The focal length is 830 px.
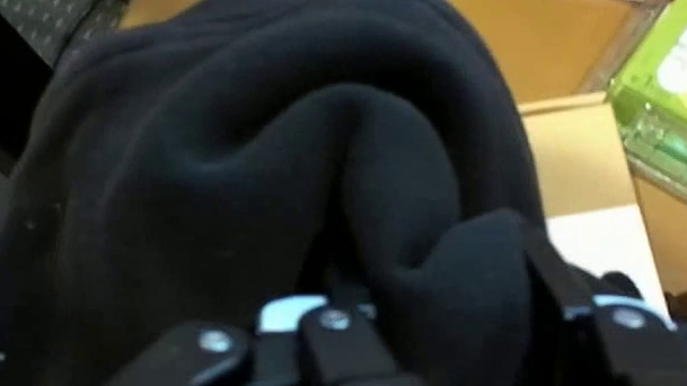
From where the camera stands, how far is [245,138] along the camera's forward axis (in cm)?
16.7

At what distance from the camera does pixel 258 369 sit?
12.2cm

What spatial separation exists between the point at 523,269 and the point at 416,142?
3.3 cm

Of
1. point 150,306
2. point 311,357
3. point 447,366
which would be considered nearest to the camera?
point 311,357

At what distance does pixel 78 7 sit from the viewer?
1.07 m

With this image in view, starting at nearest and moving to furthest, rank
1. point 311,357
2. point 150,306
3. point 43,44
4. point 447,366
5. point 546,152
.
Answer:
1. point 311,357
2. point 447,366
3. point 150,306
4. point 546,152
5. point 43,44

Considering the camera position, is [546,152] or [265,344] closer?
[265,344]

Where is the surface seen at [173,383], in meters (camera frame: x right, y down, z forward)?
(-0.023, 0.026, 0.110)

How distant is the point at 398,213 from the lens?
15.3cm

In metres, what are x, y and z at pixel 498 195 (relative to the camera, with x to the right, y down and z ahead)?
(0.031, 0.001, 0.170)

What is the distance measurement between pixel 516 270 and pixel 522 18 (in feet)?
1.08

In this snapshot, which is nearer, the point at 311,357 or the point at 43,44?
the point at 311,357

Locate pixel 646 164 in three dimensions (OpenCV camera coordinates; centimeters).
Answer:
(13.4, -1.3, 37.7)

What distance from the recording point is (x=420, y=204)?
6.14 inches

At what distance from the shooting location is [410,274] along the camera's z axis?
145 mm

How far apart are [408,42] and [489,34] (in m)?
0.29

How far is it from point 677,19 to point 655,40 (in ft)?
0.05

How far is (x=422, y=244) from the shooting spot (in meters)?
0.15

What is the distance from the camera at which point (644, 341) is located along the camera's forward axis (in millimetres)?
124

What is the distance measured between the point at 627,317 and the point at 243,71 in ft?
0.28

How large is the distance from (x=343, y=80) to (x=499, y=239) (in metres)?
0.05

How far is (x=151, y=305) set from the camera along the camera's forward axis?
0.536ft

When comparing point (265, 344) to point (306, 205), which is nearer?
point (265, 344)
